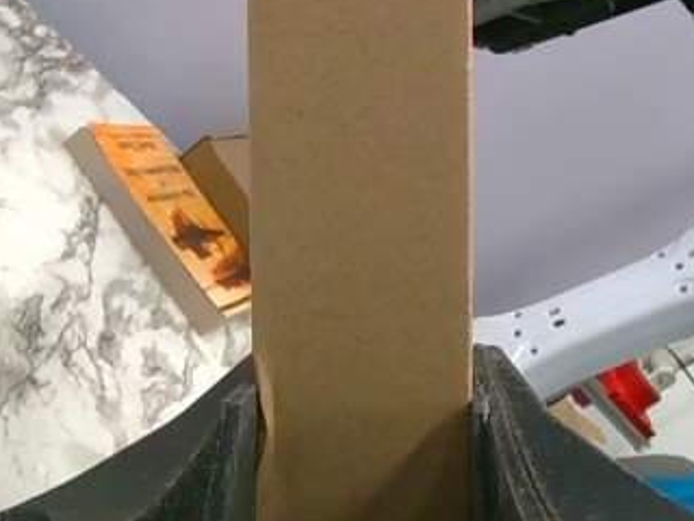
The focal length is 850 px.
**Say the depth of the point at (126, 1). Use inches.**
30.3 inches

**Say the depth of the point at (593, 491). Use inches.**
3.2 inches

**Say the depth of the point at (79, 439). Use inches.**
18.7 inches

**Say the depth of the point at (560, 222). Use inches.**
34.4 inches

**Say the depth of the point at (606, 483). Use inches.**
3.3 inches

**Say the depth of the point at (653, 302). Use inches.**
22.0 inches

